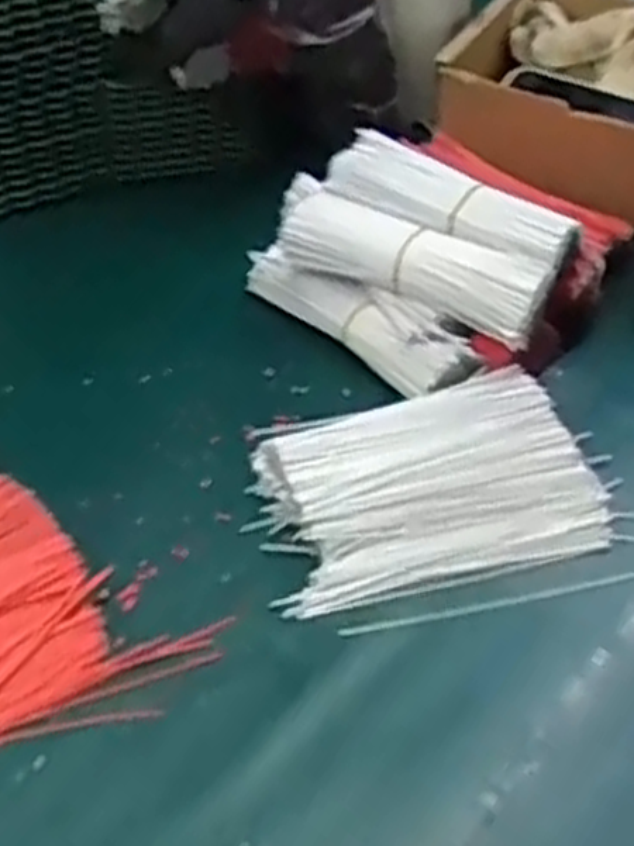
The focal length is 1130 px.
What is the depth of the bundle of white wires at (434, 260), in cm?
62.3
